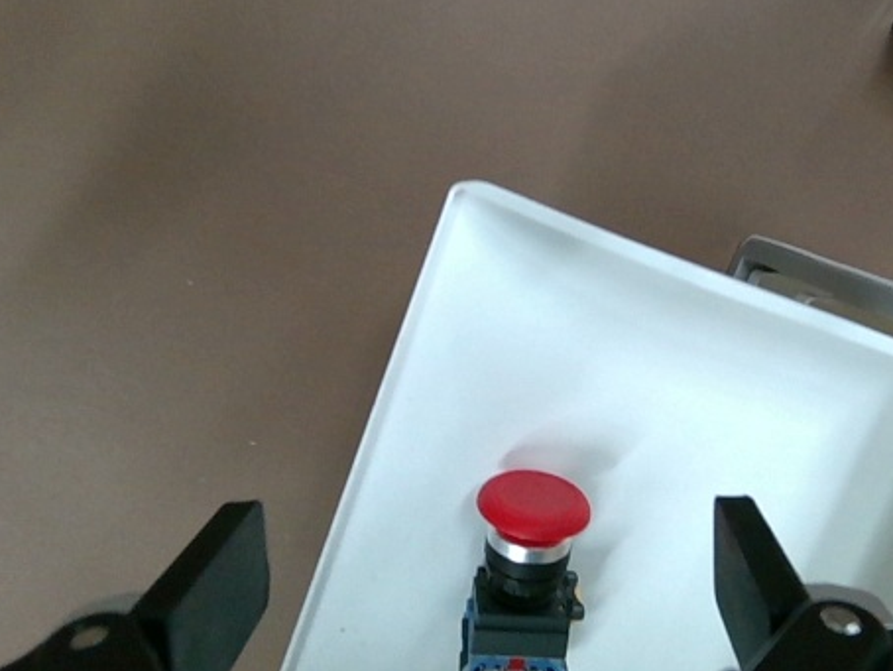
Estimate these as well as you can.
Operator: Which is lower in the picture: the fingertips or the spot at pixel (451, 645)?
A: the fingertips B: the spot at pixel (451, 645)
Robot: B: the spot at pixel (451, 645)
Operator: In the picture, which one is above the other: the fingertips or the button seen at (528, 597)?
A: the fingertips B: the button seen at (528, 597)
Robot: A: the fingertips
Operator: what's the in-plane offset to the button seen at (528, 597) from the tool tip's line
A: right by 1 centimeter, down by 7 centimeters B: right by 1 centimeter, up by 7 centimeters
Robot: A: right by 1 centimeter, down by 7 centimeters
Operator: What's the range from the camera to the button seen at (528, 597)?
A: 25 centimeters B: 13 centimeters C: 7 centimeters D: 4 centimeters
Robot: A: 25 centimeters
